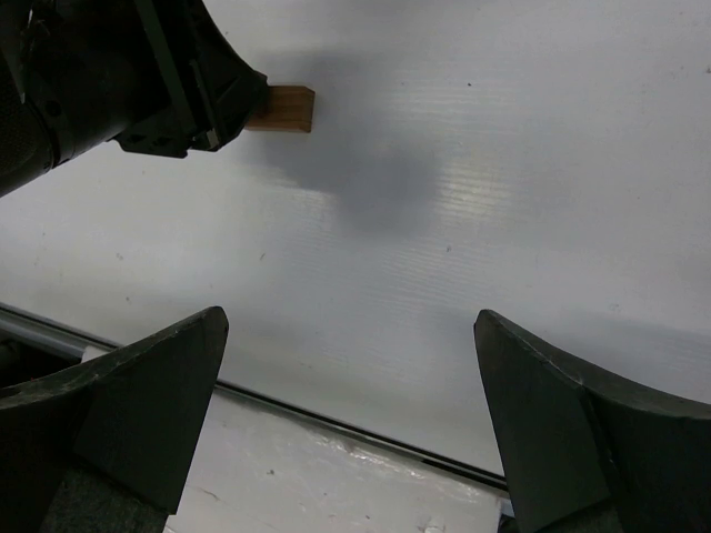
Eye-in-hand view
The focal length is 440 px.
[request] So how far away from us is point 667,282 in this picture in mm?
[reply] 233mm
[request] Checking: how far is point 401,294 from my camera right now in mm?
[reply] 295mm
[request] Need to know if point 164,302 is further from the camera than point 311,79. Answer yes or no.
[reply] Yes
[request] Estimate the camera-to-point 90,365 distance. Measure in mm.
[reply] 93mm
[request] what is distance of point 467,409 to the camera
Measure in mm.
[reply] 281mm
